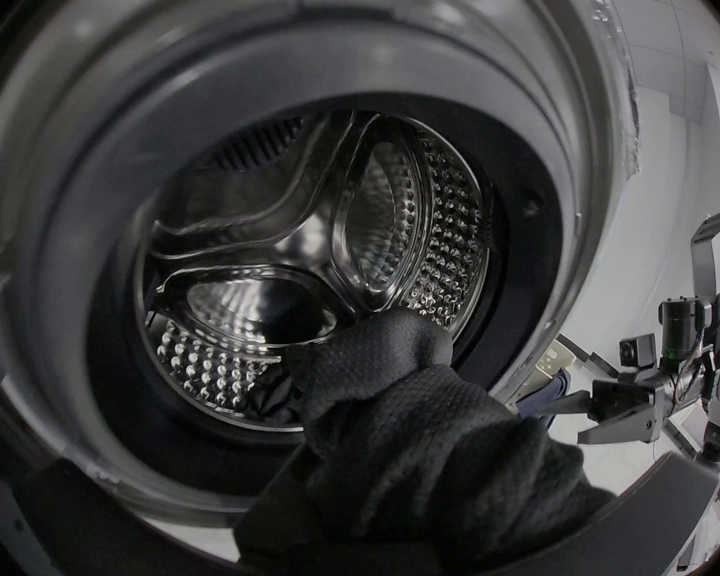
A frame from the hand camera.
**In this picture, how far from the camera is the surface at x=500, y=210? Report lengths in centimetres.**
14.4 cm

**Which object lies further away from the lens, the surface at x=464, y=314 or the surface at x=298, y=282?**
The surface at x=298, y=282

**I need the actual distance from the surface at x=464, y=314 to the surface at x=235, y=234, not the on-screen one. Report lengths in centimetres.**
32.9 cm

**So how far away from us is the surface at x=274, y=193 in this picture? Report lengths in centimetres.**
28.4 cm

